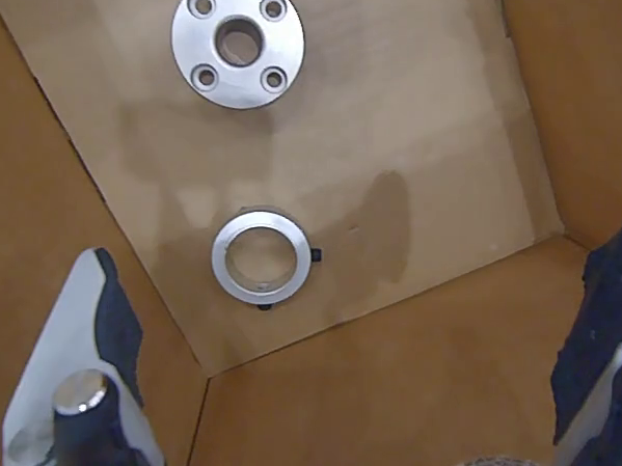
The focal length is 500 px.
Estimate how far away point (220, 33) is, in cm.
21.1
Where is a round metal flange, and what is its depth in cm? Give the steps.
Pixel: (236, 28)
Opposite edges: (171, 39), (303, 39)
Size in the image = 303 − 171 = 132 px
True size ≈ 5.5 cm
Distance from the camera = focal length × true size / size in the image = 500 × 5.5 / 132 = 20.8 cm
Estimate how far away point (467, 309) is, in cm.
24.8
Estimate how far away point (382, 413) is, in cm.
20.4
